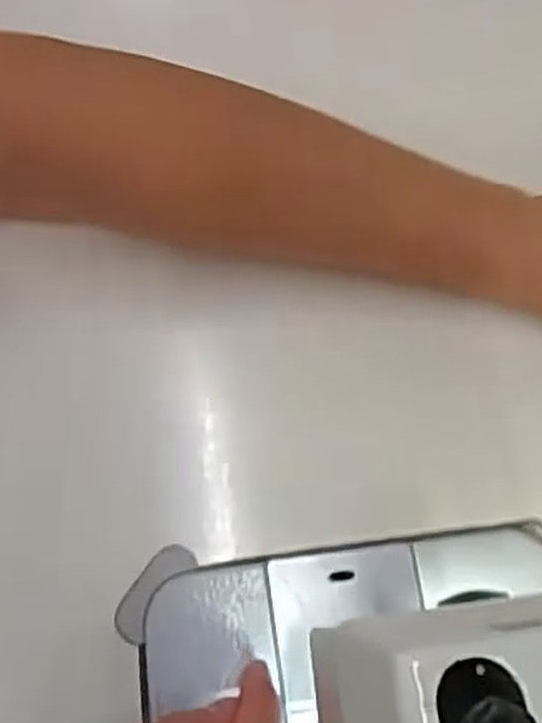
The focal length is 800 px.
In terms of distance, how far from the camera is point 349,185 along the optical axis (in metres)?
0.342

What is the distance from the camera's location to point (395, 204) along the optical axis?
348 mm

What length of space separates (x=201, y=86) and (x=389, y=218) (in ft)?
0.329

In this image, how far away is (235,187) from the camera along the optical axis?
0.336 meters

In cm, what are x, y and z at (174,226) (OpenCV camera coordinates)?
(-4.2, -6.0, 34.3)

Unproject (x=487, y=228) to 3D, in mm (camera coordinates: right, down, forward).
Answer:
(98, -62, 362)

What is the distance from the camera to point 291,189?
1.116 feet

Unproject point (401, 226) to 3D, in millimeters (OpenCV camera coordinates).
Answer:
(58, -62, 354)

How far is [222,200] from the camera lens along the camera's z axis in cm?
33.7

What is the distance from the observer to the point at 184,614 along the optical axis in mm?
350

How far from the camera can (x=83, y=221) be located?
1.100 ft

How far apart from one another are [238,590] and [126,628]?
0.157 ft

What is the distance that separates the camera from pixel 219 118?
1.061 feet

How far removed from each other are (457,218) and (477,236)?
0.52 inches

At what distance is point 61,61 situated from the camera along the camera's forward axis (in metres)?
0.299
